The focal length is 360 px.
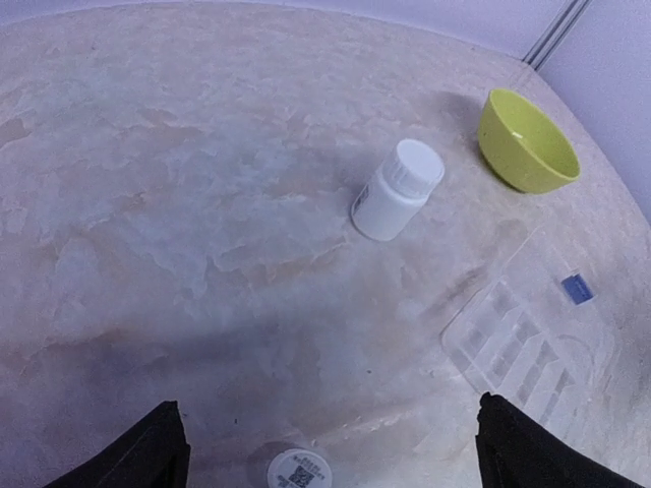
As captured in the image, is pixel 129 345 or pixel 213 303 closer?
pixel 129 345

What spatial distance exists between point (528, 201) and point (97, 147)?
1.144ft

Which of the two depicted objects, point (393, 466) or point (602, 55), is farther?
point (602, 55)

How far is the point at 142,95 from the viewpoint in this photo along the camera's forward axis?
21.7 centimetres

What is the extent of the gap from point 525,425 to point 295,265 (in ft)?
0.455

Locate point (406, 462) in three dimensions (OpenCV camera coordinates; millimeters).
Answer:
(39, 106, 151)

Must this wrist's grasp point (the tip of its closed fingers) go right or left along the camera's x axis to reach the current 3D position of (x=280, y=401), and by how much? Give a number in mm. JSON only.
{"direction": "left", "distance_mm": 22}

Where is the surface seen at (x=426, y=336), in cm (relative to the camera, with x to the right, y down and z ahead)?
(5.6, 5.1, 19.2)

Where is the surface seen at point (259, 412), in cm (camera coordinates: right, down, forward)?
(-2.9, 7.4, 14.5)

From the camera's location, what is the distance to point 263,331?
0.165 m

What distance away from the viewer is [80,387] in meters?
0.123

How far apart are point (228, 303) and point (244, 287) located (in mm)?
12

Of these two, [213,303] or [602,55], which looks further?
[602,55]

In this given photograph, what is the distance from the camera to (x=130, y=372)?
0.442 ft

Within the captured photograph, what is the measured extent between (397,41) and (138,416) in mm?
447

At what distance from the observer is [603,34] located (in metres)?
0.468

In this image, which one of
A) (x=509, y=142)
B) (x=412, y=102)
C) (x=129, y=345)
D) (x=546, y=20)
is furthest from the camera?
(x=546, y=20)

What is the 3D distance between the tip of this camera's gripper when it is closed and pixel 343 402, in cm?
6.9

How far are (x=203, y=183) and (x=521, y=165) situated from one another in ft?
0.785

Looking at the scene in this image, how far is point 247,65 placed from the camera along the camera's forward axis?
268mm

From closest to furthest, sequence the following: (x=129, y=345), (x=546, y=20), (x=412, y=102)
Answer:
(x=129, y=345) → (x=412, y=102) → (x=546, y=20)

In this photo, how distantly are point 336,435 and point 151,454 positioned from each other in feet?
0.320

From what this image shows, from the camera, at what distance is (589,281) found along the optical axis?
0.275m

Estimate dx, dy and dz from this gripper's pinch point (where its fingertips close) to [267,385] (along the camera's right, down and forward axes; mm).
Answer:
(-28, 13, 58)

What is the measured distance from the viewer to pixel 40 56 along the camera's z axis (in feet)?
0.684

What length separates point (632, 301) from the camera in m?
0.291

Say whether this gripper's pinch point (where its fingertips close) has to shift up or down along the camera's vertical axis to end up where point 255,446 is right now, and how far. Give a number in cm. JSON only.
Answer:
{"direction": "down", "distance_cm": 3.6}
